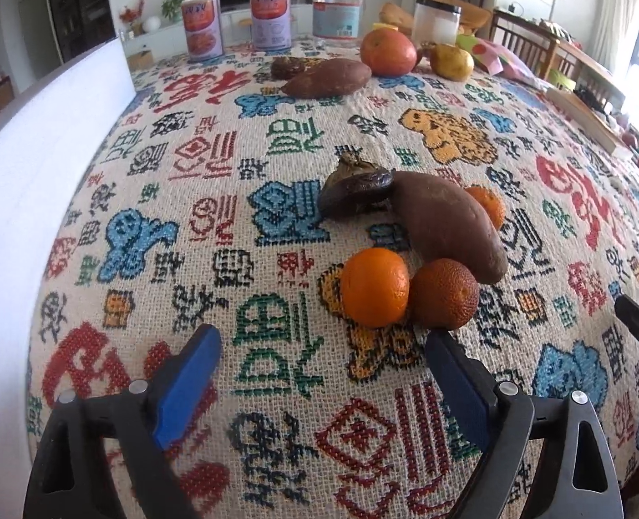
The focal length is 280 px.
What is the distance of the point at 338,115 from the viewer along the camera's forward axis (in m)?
0.224

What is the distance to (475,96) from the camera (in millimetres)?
283

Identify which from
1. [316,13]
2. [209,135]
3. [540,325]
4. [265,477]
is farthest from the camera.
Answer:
[316,13]

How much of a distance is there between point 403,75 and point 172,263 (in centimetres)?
34.6

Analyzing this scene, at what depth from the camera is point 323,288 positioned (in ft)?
0.437

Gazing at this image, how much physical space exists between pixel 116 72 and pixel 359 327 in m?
0.354

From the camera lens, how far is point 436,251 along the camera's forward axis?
4.91 inches

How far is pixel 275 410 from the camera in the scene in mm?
102

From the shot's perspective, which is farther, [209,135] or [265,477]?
[209,135]

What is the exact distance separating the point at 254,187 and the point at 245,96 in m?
0.150

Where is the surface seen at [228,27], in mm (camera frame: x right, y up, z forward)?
(-846, 2123, 1831)

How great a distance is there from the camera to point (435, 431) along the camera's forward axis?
0.095 meters

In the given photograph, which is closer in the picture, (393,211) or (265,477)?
(265,477)

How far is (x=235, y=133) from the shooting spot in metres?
0.208

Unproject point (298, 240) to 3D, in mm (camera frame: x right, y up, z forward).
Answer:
(-11, 10, 148)

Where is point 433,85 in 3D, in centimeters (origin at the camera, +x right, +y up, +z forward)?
(14.7, 22.2, 28.9)

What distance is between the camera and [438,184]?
0.126 metres

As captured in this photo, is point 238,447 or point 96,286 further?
point 96,286

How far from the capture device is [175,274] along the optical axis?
13.5cm

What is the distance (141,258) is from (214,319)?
64 millimetres

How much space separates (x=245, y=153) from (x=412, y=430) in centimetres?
19.9

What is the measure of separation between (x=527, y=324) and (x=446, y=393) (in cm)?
7.5

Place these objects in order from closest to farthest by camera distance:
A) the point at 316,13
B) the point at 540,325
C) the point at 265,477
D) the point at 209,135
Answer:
the point at 265,477
the point at 540,325
the point at 209,135
the point at 316,13
